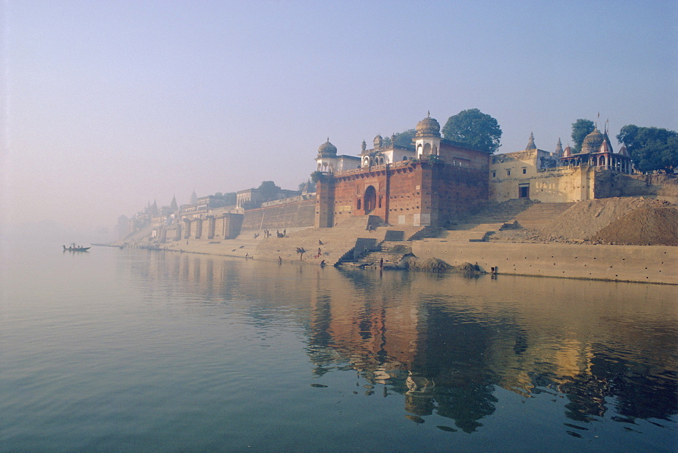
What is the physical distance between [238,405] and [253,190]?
7102 centimetres

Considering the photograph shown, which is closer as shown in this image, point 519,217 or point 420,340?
point 420,340

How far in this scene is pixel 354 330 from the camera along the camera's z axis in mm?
12312

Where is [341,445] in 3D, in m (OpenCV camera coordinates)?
(0.03, 2.64, 5.88)

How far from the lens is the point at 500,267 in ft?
96.8

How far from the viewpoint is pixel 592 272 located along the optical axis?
25484mm

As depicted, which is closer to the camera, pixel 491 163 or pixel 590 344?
pixel 590 344

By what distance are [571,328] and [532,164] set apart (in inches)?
1277

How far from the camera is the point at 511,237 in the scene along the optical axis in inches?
1351

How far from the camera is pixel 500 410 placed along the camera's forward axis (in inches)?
277

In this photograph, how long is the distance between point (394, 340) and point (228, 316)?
5340 mm

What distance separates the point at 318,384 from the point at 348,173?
43125mm

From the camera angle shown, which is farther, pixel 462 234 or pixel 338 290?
pixel 462 234

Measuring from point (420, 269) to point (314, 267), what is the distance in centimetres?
748

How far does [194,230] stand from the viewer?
79438 millimetres

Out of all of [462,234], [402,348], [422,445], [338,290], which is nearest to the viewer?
[422,445]

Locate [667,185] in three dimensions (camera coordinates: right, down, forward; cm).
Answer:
(2323, -288, 3456)

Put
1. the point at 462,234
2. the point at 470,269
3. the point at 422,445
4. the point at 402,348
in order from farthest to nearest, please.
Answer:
the point at 462,234
the point at 470,269
the point at 402,348
the point at 422,445

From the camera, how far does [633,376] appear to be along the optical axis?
870cm

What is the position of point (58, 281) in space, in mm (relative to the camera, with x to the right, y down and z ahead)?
(-13406, 2626, 23375)

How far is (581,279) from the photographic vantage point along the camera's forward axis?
25.7 metres

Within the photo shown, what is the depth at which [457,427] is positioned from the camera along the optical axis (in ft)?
21.1

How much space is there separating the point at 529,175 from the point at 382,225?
13.5 m
